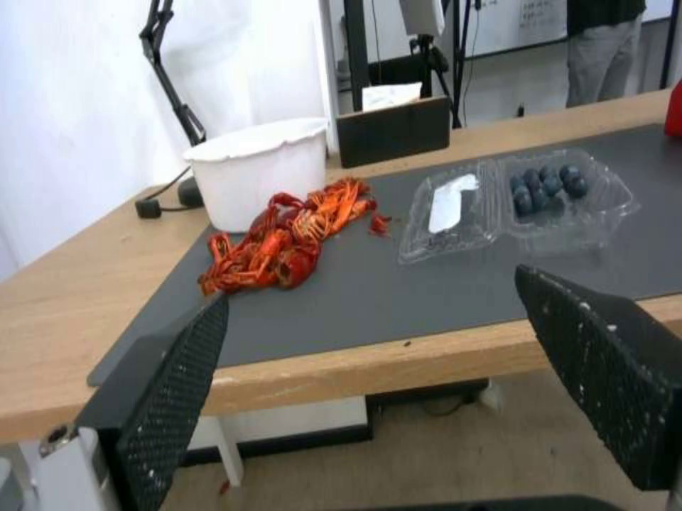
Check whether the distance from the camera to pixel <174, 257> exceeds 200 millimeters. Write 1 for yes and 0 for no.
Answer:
1
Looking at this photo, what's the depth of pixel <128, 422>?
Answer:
70 millimeters
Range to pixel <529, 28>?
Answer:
2432 millimeters
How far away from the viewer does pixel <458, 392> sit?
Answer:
1209 millimeters
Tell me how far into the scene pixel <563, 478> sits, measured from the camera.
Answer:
960 millimeters
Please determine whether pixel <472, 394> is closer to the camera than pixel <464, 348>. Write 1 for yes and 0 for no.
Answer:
0
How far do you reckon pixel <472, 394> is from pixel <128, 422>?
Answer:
1290 millimeters
